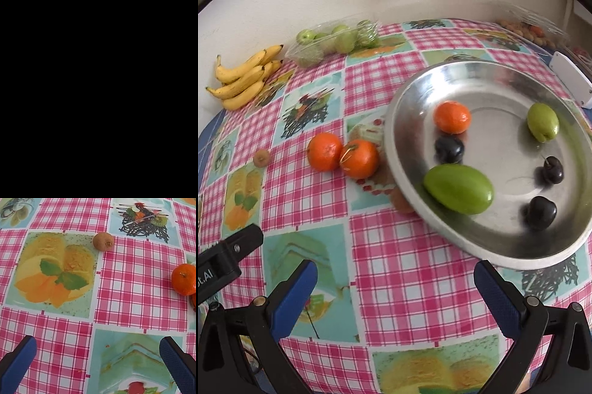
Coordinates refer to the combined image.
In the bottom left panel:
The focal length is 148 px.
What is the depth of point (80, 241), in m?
0.196
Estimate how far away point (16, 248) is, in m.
0.193
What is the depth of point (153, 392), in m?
0.141
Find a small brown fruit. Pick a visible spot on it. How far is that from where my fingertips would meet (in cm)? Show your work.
Where the fingertips would meet: at (96, 331), depth ≈ 13.1 cm
Small brown fruit: at (103, 240), depth ≈ 17.2 cm
Ahead = object depth − fingertip depth = 17.2 − 13.1 = 4.1 cm
Right of the fingertips ≈ 0.8 cm
Down from the fingertips ≈ -9.9 cm
Straight-line distance = √(ahead² + right² + down²) = √(4.1² + 0.8² + (-9.9)²) = 10.7 cm
